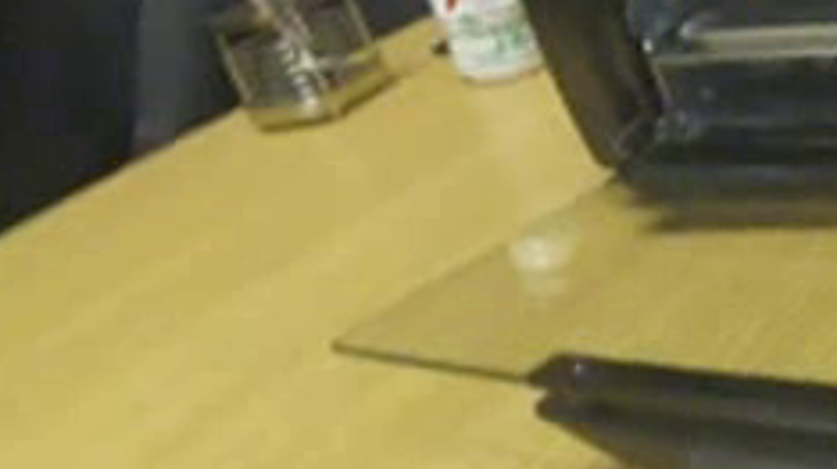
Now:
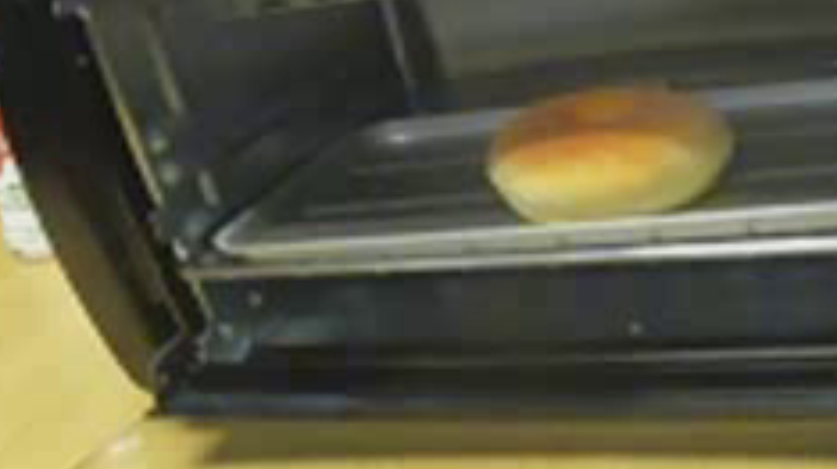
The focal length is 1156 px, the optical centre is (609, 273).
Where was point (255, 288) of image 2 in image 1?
[710, 77]
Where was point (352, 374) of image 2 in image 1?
[797, 159]
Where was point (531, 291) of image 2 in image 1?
out of view
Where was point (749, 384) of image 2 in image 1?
out of view
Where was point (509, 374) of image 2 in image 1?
out of view
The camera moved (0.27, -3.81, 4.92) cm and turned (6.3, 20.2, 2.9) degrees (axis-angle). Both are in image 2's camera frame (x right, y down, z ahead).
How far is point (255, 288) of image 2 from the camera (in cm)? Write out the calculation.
Same point in image 1: (710, 77)
Lens distortion: too large to triangulate
Depth by eye ~ 36.9 cm
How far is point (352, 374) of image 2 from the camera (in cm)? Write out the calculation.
Same point in image 1: (797, 159)
Lens distortion: too large to triangulate
Depth by eye ~ 36.4 cm
